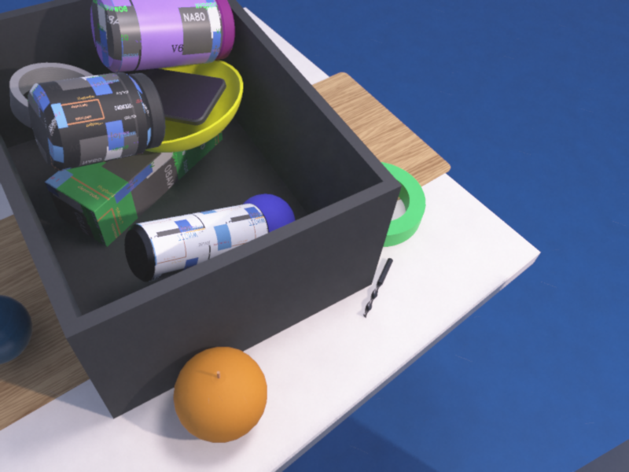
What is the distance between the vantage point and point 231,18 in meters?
0.641

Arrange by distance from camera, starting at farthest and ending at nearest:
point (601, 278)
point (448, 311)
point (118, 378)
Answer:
point (601, 278) → point (448, 311) → point (118, 378)

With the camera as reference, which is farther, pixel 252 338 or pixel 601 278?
pixel 601 278

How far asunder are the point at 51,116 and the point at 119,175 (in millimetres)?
149

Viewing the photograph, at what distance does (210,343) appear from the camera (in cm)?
54.4

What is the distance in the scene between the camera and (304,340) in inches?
24.11

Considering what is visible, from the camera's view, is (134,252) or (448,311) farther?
(448,311)

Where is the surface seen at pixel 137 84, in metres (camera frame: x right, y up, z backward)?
(-0.164, 0.140, -0.542)

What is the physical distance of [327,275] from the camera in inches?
22.69

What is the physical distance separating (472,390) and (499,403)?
6.1 cm

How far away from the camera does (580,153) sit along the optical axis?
5.791 feet

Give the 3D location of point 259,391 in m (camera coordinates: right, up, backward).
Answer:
(-0.048, -0.136, -0.513)

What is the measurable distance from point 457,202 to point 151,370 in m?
0.426

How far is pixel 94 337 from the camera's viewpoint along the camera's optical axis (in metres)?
0.431

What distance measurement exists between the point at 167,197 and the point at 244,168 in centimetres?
10.4

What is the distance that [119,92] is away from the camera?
524mm

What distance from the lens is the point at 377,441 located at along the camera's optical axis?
120.7cm
